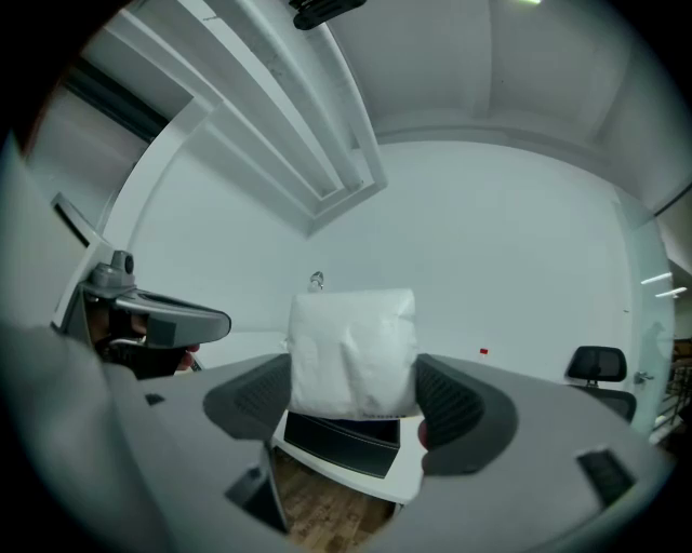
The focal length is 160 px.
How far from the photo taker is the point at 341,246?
1049 millimetres

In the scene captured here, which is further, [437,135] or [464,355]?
[437,135]

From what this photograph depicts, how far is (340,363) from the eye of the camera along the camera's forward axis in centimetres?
8.4

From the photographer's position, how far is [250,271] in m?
0.831

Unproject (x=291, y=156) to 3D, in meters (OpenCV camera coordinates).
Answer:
(-0.386, -0.796, 0.918)

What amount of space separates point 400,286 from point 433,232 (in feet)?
1.159

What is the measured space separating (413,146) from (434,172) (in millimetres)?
360

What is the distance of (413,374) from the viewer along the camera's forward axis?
0.258 feet

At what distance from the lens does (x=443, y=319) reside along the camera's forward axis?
2.309 ft

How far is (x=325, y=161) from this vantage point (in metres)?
1.049

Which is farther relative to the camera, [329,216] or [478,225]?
[329,216]

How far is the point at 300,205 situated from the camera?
109.2 cm

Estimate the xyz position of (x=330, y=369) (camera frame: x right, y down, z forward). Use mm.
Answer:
(-11, 54, 84)

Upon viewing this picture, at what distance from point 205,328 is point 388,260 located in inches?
33.97

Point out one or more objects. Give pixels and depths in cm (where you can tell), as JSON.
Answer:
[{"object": "black rectangular container", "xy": [344, 440]}, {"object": "white tissue pack", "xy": [354, 352], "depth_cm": 8.4}]

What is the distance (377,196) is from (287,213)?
622 millimetres

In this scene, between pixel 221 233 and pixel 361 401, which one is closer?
pixel 361 401

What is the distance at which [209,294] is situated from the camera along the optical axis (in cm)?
63.9
